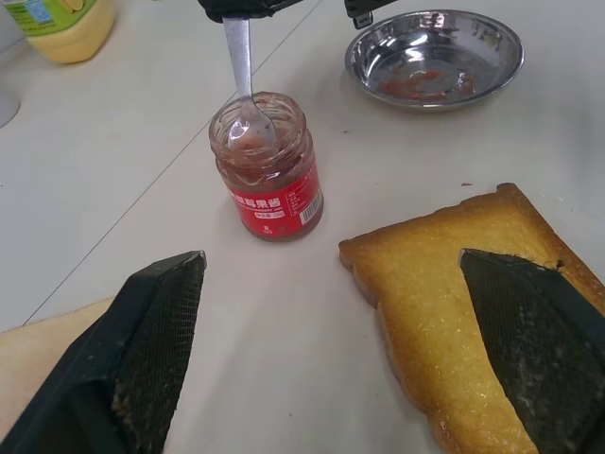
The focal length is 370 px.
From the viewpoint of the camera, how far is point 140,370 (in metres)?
0.064

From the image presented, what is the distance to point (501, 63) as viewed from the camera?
299 mm

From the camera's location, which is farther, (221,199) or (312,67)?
(312,67)

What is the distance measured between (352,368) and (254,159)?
0.122m

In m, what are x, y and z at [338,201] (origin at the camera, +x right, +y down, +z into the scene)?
(0.027, -0.021, 0.262)

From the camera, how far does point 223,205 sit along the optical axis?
27.8cm

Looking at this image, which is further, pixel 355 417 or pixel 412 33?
pixel 412 33

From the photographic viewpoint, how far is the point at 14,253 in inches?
11.19

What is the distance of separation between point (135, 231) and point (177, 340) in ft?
0.727

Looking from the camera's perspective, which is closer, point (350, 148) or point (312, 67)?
point (350, 148)

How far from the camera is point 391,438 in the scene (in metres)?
0.176

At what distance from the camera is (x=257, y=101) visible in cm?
20.9

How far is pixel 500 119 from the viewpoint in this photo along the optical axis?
0.283m

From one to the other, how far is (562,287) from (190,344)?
7.9 cm

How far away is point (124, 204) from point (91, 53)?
0.901 feet

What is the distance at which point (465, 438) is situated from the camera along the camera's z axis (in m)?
0.150

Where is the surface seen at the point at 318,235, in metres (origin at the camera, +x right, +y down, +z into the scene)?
(0.011, 0.003, 0.250)
